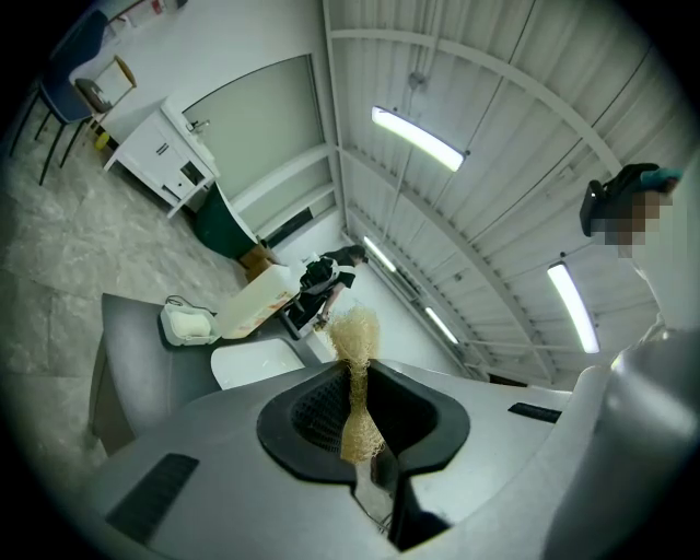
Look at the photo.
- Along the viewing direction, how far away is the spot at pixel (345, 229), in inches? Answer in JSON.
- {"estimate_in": 203.9}
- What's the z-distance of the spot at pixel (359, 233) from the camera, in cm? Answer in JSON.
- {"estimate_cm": 496.0}
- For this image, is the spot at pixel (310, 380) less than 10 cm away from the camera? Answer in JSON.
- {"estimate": true}
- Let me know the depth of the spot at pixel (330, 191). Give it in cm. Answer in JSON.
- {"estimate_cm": 390.7}
